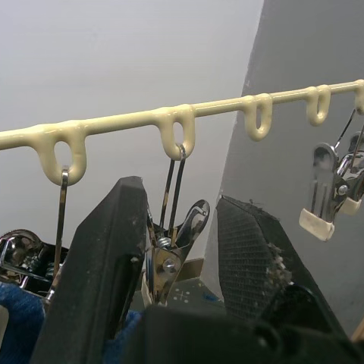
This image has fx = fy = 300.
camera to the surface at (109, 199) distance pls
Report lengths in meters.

0.082

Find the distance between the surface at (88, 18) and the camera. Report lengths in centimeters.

59.8

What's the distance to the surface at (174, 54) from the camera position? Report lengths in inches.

28.4

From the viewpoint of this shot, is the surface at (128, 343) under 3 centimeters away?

no

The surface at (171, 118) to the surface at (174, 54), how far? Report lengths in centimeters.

64.9

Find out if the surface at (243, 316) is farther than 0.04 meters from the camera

yes

